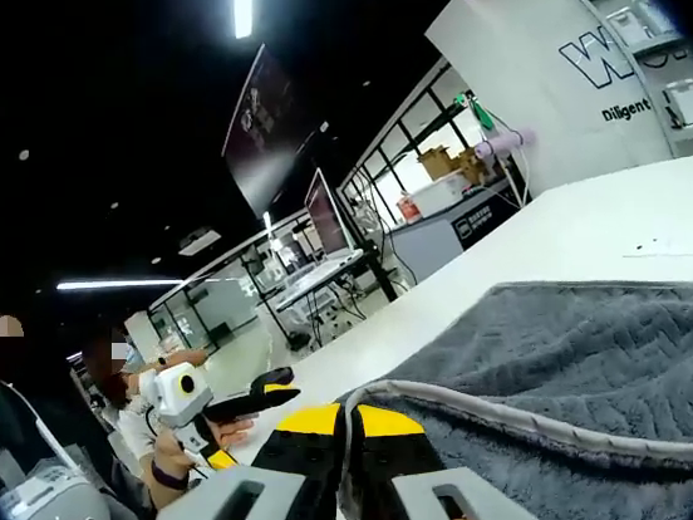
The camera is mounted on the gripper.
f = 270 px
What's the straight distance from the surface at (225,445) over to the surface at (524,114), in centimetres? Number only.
306.8

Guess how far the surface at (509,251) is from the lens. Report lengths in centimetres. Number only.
46.2

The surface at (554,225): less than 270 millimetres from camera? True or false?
False.

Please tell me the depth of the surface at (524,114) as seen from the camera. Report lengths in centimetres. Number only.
189.6

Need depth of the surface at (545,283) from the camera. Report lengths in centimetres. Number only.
25.5

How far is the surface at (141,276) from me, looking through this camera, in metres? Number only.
3.704

